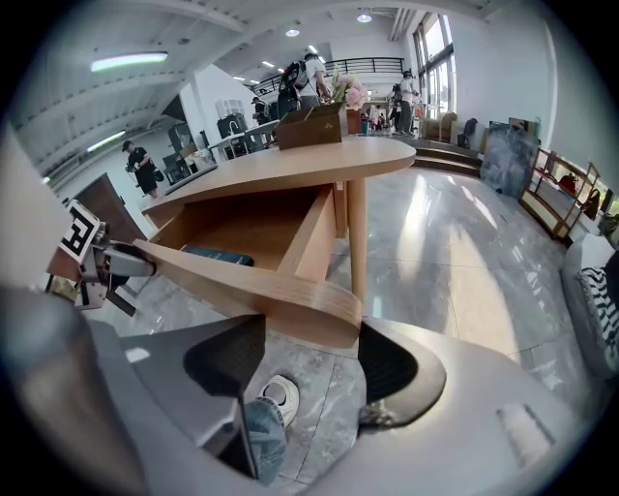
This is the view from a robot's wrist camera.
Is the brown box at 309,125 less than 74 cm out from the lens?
Yes.
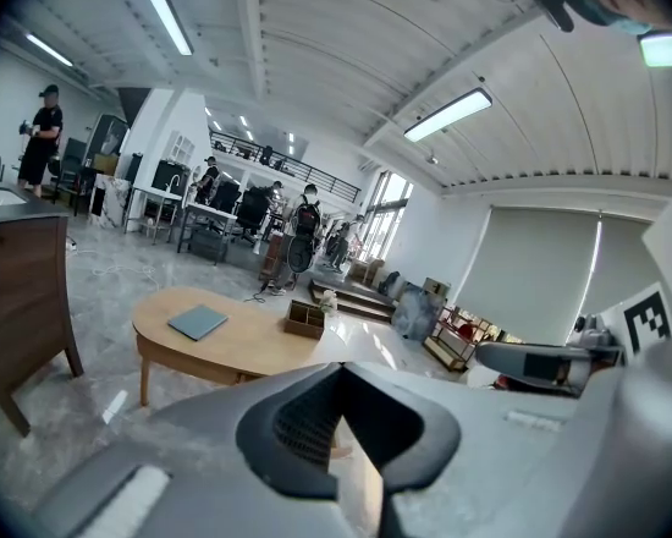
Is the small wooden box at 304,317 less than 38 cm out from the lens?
No.
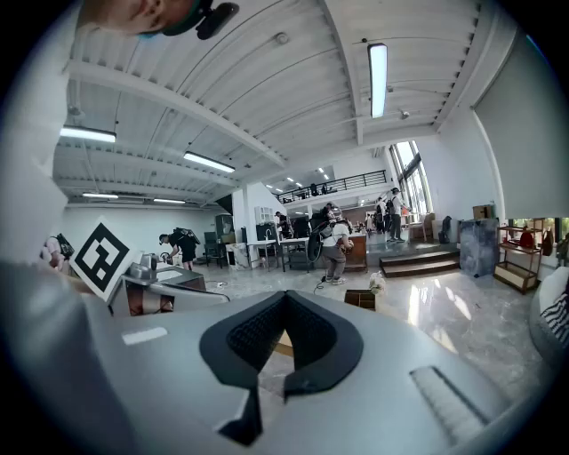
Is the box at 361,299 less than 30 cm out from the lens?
No.
